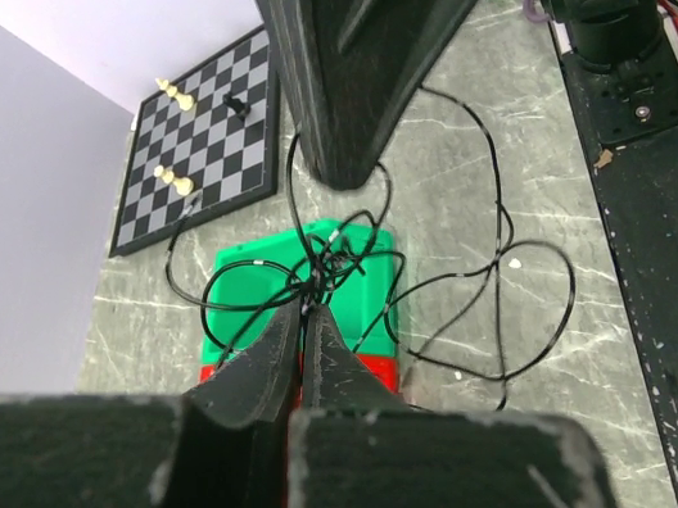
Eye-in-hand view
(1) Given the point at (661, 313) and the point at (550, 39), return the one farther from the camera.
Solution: The point at (550, 39)
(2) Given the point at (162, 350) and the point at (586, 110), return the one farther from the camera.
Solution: The point at (162, 350)
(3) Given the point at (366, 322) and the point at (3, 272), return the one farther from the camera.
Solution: The point at (3, 272)
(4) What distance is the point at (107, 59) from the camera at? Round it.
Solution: Around 82cm
